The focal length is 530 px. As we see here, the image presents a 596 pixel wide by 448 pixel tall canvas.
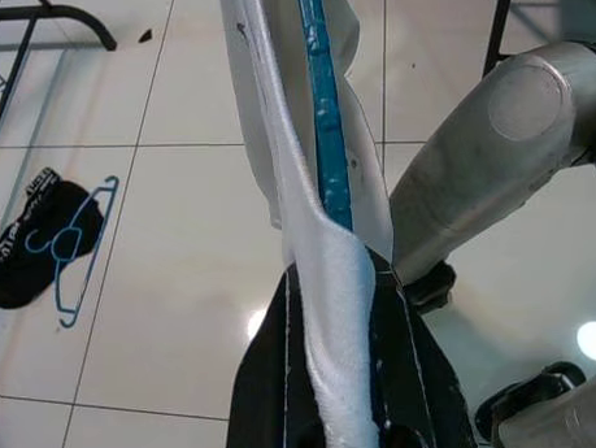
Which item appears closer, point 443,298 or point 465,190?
point 465,190

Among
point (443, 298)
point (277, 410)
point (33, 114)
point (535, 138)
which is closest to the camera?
point (277, 410)

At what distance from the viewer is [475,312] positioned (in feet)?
2.978

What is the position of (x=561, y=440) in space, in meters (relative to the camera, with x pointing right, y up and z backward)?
(0.215, -0.177, -0.433)

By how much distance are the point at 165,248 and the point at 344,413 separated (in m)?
1.009

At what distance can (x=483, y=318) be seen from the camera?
90.2 cm

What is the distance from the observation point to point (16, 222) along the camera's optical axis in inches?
42.49

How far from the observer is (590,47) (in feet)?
1.183

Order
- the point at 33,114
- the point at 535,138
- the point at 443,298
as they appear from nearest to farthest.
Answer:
the point at 535,138
the point at 443,298
the point at 33,114

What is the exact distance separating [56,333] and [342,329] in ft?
3.462

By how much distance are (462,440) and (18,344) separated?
43.35 inches

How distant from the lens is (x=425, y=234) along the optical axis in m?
0.482

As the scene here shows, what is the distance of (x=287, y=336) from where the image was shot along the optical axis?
0.076 m

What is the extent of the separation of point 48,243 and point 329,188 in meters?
1.111

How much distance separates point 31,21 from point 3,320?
2.342 ft

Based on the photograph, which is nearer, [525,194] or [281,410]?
[281,410]

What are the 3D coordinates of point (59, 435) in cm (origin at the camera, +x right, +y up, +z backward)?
(-41.9, -37.0, -92.8)

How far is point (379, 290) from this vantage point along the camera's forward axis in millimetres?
83

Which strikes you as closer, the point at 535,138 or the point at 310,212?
the point at 310,212

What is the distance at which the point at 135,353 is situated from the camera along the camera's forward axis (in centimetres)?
96.3

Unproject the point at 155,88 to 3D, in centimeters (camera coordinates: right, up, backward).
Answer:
(-33.4, 31.7, -120.3)

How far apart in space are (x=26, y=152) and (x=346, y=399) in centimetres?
129.6

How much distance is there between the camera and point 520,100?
36.4cm
